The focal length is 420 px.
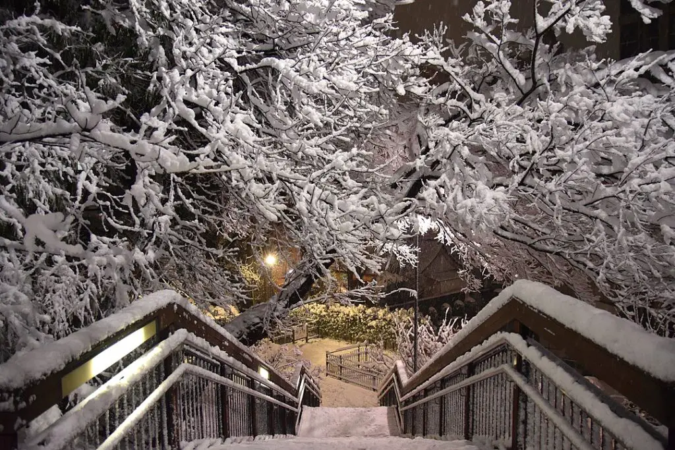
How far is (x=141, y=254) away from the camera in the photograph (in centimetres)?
465

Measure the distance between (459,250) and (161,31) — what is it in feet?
25.1

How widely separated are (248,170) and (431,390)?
3.80 meters

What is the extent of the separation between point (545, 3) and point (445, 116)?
5.98m

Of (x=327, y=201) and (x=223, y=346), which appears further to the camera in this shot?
(x=327, y=201)

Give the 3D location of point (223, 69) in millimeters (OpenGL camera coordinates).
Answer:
(-1713, 2344, -6281)

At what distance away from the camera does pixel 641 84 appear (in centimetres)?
723

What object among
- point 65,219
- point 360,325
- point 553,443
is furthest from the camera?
point 360,325

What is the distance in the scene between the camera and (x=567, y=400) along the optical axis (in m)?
2.02

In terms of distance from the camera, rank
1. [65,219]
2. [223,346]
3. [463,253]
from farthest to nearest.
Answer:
[463,253], [65,219], [223,346]

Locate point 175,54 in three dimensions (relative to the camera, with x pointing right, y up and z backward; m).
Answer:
(-1.80, 1.89, -4.61)

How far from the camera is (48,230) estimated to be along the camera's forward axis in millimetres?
3508

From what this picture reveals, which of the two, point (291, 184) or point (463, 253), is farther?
point (463, 253)

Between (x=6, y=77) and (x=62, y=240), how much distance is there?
1892 mm

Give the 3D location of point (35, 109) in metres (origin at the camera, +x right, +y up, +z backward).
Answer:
(-3.14, 1.20, -4.33)

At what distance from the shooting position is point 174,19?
470 cm

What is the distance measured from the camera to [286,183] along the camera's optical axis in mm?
4773

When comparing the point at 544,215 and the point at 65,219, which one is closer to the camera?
the point at 65,219

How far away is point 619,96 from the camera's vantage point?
6.53m

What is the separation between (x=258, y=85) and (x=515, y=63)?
205 inches

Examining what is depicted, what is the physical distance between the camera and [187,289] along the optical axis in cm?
692

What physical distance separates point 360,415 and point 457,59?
756cm

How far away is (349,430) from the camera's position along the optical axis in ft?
26.4
